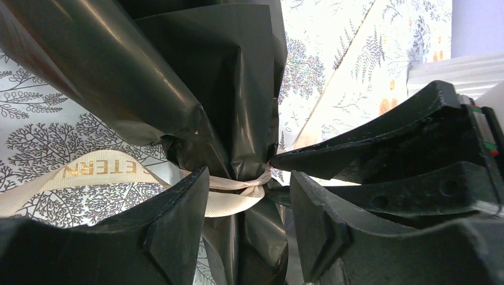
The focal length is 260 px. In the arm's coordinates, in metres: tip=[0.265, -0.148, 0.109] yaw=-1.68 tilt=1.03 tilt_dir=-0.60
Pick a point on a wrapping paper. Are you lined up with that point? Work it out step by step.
Wrapping paper: pixel (53, 130)
Going straight down, the gripper lands at: (225, 172)
Gap right in the image ≈ -0.091 m
Gap up in the image ≈ 0.027 m
Image right, in the arm's axes = (cos(yaw), sin(yaw)) = (cos(-1.68), sin(-1.68)) = (-0.109, -0.994)
Image up, in the arm's axes = (-sin(yaw), cos(yaw)) = (0.994, -0.109)
Move = gap right × image right + gap up × image up = -0.091 × (-0.109, -0.994) + 0.027 × (0.994, -0.109) = (0.037, 0.088) m
New position = tip + move = (0.265, -0.148) + (0.037, 0.088) = (0.302, -0.060) m
Length of the move = √(0.037² + 0.088²) = 0.095 m
Lined up (within 0.02 m)? 0.095 ≥ 0.02, so no
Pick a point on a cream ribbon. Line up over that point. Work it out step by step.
Cream ribbon: pixel (107, 166)
Going straight down, the gripper lands at: (225, 172)
Gap right in the image ≈ -0.059 m
Gap up in the image ≈ 0.002 m
Image right, in the arm's axes = (cos(yaw), sin(yaw)) = (cos(-1.68), sin(-1.68)) = (-0.109, -0.994)
Image up, in the arm's axes = (-sin(yaw), cos(yaw)) = (0.994, -0.109)
Move = gap right × image right + gap up × image up = -0.059 × (-0.109, -0.994) + 0.002 × (0.994, -0.109) = (0.008, 0.058) m
New position = tip + move = (0.265, -0.148) + (0.008, 0.058) = (0.273, -0.090) m
Length of the move = √(0.008² + 0.058²) = 0.059 m
Lined up already (within 0.02 m)? 0.059 ≥ 0.02, so no
